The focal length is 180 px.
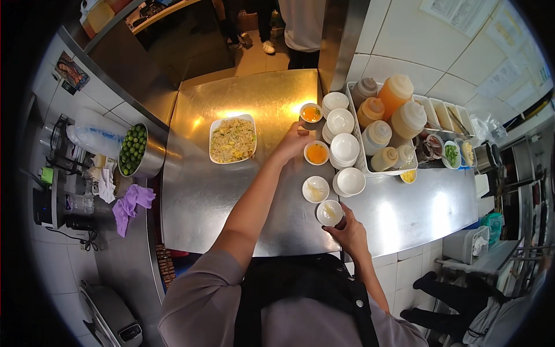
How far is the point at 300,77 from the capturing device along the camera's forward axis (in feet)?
1.94

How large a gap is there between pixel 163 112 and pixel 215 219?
0.46 meters

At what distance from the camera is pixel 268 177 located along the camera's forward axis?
394 mm

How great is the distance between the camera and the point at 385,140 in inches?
14.52

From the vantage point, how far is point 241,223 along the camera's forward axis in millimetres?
353

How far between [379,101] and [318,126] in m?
0.22

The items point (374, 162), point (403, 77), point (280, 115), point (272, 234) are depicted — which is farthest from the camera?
point (280, 115)

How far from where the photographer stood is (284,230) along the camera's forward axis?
19.12 inches

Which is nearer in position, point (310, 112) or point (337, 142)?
point (337, 142)

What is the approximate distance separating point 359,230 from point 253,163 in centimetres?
35.5

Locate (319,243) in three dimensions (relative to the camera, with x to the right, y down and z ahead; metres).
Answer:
(0.071, 0.204, 0.466)

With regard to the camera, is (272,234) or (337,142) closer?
(337,142)

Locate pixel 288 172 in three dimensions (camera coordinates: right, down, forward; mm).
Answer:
(-16, 6, 560)

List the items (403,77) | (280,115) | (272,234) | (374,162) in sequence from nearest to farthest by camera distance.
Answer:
(403,77), (374,162), (272,234), (280,115)

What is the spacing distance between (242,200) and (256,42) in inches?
90.14

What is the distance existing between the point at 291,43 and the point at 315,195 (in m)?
0.93

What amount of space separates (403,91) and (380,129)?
11.3cm

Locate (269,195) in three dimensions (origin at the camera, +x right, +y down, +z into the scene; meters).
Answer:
(-0.056, 0.059, 0.409)

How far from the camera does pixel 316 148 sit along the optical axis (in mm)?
514

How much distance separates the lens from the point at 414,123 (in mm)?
307

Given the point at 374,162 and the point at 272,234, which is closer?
the point at 374,162

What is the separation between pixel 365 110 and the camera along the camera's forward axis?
0.39 m

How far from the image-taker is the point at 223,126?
1.650 ft
